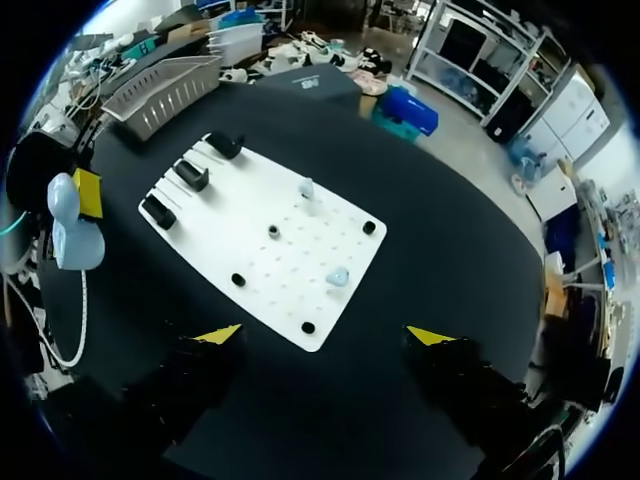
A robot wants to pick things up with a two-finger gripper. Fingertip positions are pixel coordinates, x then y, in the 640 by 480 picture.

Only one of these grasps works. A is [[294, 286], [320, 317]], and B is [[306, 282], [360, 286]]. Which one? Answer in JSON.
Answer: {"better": "B", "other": "misses"}

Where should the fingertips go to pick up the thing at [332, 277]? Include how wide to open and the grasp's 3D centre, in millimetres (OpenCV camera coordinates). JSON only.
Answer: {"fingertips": [[324, 266], [347, 296]], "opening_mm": 37, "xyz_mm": [11, 29, 198]}

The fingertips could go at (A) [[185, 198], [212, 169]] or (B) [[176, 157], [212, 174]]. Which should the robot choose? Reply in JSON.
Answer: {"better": "A", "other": "slips"}

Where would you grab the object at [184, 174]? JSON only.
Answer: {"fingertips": [[191, 206], [198, 157]]}

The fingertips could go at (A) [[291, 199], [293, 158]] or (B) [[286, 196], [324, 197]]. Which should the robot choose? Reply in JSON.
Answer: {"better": "B", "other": "finger_hits_object"}

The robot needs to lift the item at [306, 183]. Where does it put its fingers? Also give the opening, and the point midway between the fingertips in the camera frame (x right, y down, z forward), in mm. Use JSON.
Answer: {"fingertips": [[289, 196], [321, 198]], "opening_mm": 35, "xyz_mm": [-21, -59, 224]}

